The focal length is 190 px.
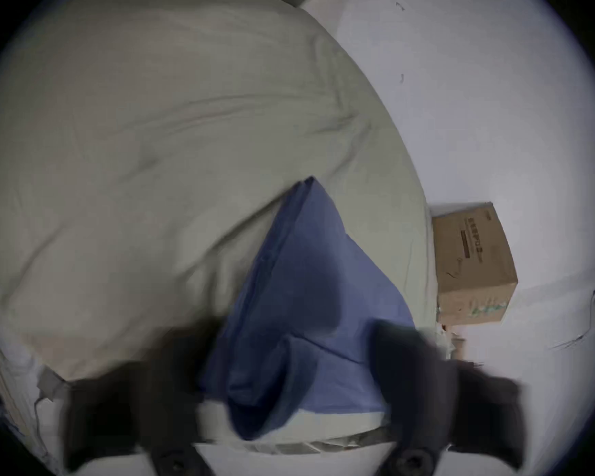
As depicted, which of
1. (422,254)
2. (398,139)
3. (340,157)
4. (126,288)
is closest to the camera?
(126,288)

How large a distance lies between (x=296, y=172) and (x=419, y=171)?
116.9 cm

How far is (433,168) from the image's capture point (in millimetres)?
928

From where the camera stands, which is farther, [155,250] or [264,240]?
[264,240]

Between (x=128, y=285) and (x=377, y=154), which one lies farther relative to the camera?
(x=377, y=154)

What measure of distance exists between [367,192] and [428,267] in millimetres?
547

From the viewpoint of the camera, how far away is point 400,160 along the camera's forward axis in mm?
585

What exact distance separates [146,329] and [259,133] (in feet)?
0.48

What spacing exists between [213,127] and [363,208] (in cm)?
19.7

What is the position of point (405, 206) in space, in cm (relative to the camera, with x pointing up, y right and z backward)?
(8.2, 27.7, -44.8)

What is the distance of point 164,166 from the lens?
0.08 metres

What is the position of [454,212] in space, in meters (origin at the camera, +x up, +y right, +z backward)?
(0.181, 1.098, -1.063)

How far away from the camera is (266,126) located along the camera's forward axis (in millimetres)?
142

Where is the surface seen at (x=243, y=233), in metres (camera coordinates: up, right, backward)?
(0.002, -0.032, -0.112)

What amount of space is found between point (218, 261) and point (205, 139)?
0.08m

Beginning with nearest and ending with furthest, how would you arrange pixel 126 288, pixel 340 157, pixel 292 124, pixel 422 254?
pixel 126 288 < pixel 292 124 < pixel 340 157 < pixel 422 254

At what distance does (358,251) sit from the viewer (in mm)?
200

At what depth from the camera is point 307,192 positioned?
0.15 metres

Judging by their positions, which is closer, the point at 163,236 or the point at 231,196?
the point at 163,236

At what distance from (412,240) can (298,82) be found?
0.43m

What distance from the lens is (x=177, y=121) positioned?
89 mm

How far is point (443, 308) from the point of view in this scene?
91.0 centimetres

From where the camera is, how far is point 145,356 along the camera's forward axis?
0.06 m
